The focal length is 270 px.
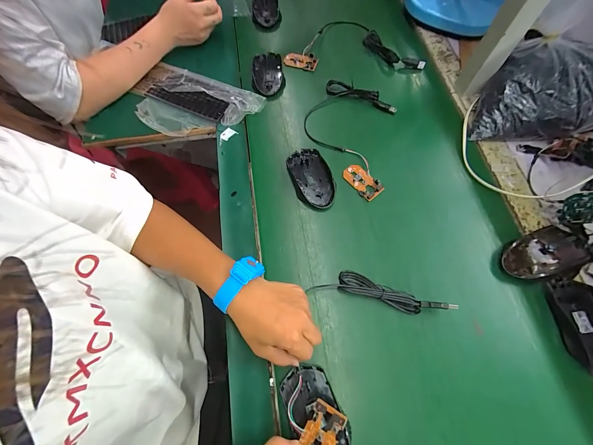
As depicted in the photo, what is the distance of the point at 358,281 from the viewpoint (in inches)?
15.02

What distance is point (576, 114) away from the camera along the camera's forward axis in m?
0.433

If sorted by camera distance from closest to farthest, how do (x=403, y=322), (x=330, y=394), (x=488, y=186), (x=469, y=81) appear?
(x=330, y=394) < (x=403, y=322) < (x=488, y=186) < (x=469, y=81)

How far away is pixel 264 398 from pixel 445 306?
25.9 centimetres

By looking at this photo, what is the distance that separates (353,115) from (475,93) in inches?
9.26

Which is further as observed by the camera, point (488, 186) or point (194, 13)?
point (194, 13)

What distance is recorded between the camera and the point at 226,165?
46.9 cm

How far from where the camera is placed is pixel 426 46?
58.5 centimetres

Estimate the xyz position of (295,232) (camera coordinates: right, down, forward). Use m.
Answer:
(-0.002, 0.015, 0.426)

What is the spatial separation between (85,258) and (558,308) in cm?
59.3

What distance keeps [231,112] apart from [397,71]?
35.6cm

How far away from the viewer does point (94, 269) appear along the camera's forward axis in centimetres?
28.6

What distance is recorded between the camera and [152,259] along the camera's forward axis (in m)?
0.345

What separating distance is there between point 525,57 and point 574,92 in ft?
0.310

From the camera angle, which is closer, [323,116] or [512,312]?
[512,312]

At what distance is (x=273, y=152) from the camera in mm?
486

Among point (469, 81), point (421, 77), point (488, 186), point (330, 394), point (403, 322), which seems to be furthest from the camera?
point (421, 77)

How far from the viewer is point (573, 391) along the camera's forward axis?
1.109ft

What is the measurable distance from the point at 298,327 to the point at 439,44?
66.1 centimetres

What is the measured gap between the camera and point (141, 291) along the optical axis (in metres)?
0.350

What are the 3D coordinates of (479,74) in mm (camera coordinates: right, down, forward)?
(327, -265, 479)

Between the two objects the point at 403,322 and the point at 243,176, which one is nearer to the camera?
the point at 403,322

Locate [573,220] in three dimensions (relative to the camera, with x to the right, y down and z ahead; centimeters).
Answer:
(39.9, -0.3, 38.6)
